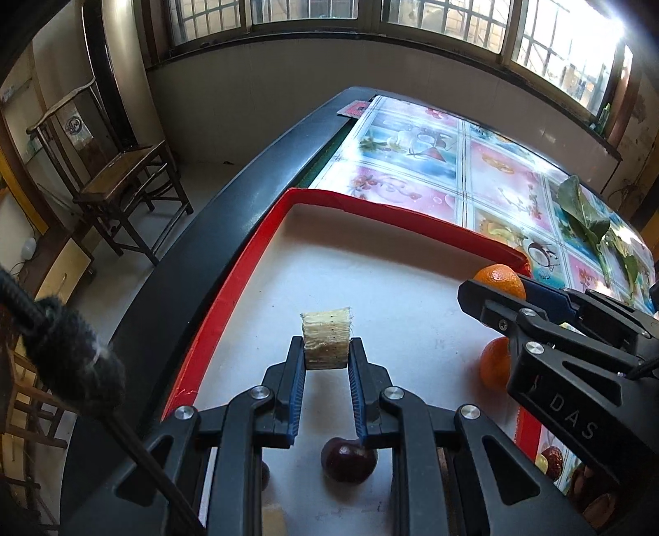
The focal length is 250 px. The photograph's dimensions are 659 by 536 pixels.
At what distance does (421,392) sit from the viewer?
0.129 metres

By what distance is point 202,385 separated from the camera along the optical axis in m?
0.122

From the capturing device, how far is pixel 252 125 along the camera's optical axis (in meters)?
1.154

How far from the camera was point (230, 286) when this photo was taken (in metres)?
0.139

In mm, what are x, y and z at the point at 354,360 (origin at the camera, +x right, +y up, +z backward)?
(11, -34, -102)

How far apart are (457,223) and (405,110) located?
9.11 inches

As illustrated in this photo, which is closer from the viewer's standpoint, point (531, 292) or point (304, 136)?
point (531, 292)

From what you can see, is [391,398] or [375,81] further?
[375,81]

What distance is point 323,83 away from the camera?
2.889ft

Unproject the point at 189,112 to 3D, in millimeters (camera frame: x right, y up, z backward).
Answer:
(-822, 996, -1113)

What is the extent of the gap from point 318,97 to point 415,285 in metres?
1.145

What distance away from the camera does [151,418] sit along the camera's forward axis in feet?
0.379

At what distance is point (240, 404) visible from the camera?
73 millimetres

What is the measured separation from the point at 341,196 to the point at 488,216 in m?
0.159

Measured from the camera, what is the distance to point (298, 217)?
185mm

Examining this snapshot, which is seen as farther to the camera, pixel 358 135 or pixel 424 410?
pixel 358 135

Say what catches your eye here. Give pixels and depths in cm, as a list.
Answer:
- red-rimmed white tray (231,289): 14.0 cm
- wooden chair (120,177): 71.8 cm
- dark cherry (348,460): 9.2 cm

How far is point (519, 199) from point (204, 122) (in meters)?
1.582
